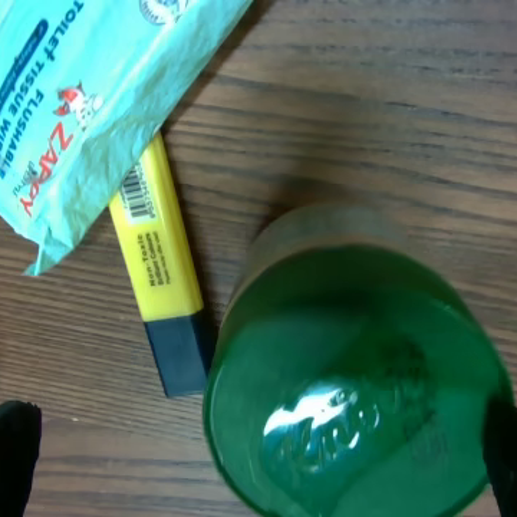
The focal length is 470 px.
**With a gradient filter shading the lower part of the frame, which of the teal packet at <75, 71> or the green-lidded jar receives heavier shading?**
the green-lidded jar

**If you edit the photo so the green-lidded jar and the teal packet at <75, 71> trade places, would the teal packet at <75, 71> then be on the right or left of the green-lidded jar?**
right

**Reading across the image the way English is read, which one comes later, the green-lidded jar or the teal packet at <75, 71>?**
the green-lidded jar

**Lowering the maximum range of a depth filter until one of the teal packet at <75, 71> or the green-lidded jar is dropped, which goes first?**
the teal packet

